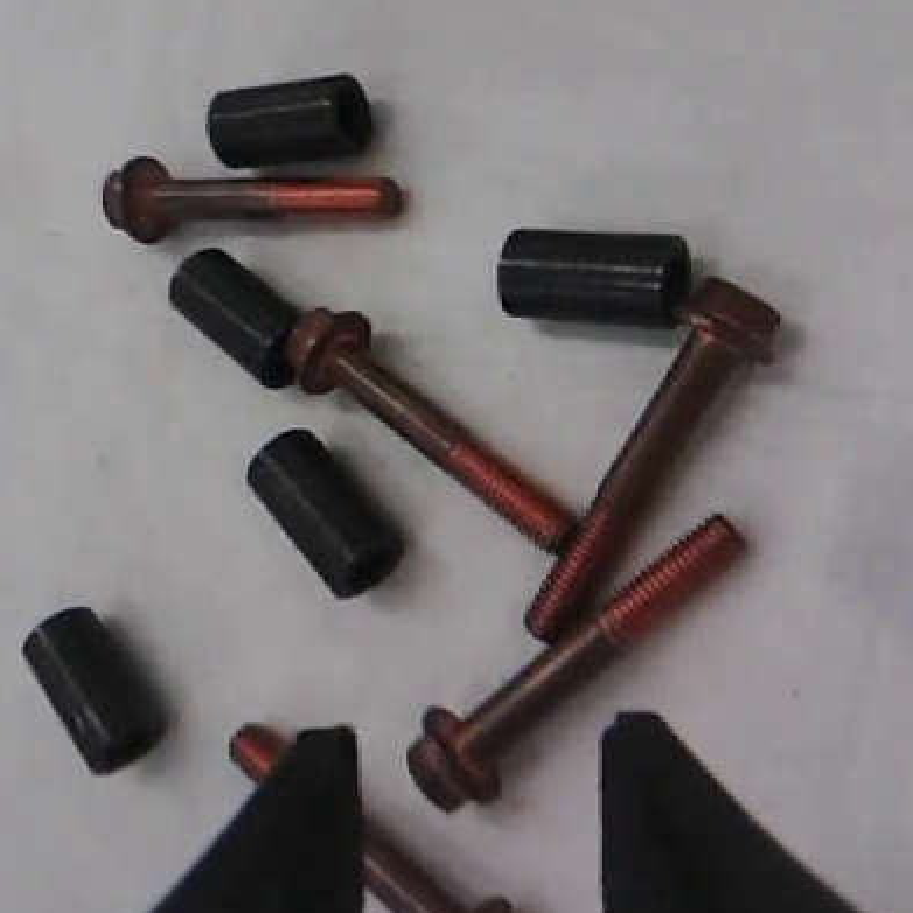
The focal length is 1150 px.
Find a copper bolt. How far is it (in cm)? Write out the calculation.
Location: (734, 332)
Edges: (581, 615), (749, 295)
Size in pixels = √((749 − 581)² + (615 − 295)²) = 361 px
Actual size ≈ 6.4 cm
Distance = focal length × actual size / size in pixels = 1150 × 6.4 / 361 = 20.4 cm
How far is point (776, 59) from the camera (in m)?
0.215
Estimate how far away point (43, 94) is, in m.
0.298
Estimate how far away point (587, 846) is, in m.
0.207
